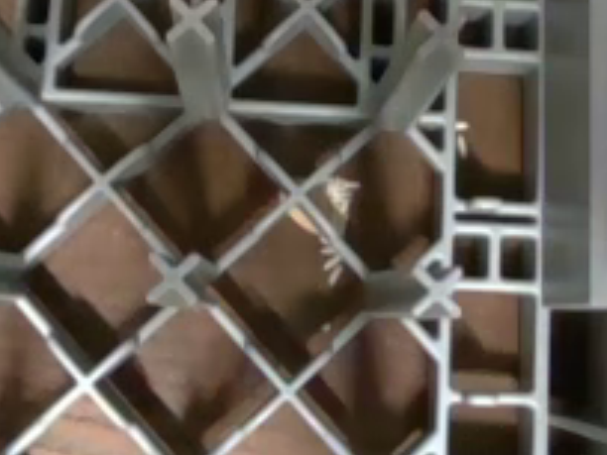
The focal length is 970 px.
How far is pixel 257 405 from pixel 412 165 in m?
0.084

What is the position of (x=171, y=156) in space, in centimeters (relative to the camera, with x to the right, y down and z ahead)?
(-3.9, -2.1, 28.5)

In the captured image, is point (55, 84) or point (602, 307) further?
point (55, 84)

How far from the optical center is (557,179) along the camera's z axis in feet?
0.882

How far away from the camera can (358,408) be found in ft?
0.926

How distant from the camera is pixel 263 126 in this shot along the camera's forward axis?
0.929 feet

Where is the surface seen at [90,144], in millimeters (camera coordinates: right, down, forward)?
(-62, -25, 281)

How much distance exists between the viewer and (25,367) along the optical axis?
0.918ft

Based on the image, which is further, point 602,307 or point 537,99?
point 537,99

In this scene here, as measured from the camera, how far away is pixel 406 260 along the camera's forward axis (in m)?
0.287

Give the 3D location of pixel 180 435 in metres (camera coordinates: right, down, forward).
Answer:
(-0.035, 0.059, 0.281)

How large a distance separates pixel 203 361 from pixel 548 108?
0.404ft

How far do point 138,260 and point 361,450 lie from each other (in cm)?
8.4

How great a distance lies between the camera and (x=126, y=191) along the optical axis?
283 millimetres

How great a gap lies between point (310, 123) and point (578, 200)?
0.080 metres

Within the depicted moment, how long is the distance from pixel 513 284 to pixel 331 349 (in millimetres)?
55

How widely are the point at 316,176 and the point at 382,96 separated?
3.0 centimetres

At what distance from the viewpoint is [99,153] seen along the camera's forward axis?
0.925 ft

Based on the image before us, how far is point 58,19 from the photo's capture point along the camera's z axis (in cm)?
27.4

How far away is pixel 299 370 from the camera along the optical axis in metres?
0.283
